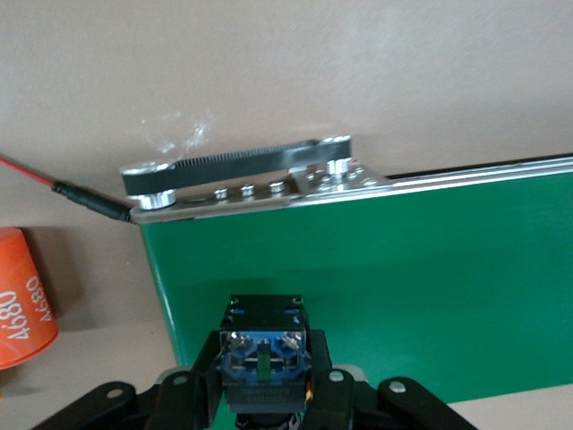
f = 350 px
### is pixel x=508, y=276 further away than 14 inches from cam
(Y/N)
N

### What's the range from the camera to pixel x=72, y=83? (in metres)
0.210 metres

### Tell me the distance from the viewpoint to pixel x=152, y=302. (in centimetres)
26.3 centimetres

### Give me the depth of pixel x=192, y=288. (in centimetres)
18.8 centimetres

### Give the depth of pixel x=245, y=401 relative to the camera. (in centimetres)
13.2 centimetres

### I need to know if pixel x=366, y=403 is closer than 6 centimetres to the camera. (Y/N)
N

